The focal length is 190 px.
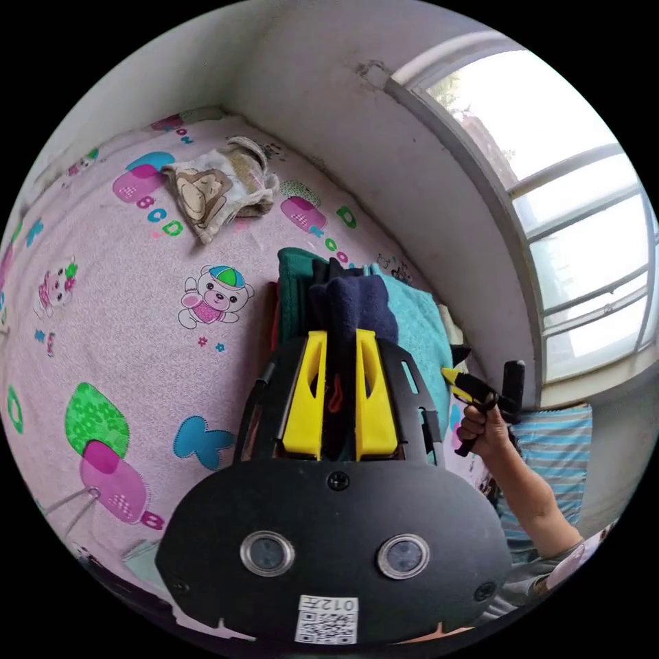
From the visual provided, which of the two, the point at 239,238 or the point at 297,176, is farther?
the point at 297,176

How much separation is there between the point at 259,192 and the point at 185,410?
18.78 inches

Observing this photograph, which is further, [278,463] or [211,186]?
[211,186]

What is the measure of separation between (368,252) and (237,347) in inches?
21.82

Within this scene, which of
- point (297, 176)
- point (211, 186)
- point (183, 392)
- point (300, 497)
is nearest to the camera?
point (300, 497)

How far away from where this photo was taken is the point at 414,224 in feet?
2.353

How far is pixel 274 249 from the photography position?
0.443 metres

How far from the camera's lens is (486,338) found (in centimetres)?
102.2

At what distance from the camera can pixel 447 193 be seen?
538 mm

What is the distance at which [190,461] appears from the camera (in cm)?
22.8

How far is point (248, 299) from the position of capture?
1.236ft

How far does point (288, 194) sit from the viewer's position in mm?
520

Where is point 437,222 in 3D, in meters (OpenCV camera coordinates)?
(0.451, -0.469, 0.657)

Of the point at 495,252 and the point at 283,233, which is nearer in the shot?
the point at 283,233

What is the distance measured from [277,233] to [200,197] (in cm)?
22.5

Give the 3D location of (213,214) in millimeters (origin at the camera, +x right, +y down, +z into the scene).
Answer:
(-254, -259, 326)

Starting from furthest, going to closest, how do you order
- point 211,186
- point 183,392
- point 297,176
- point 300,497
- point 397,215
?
point 397,215 > point 297,176 > point 211,186 > point 183,392 > point 300,497

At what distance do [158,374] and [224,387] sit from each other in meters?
0.121

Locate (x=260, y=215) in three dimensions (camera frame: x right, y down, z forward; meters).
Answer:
(-0.183, -0.312, 0.433)

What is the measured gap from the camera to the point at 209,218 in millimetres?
328

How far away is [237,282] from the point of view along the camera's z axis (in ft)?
1.217

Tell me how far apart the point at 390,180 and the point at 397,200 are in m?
0.088

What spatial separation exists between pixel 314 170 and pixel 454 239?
0.670 meters
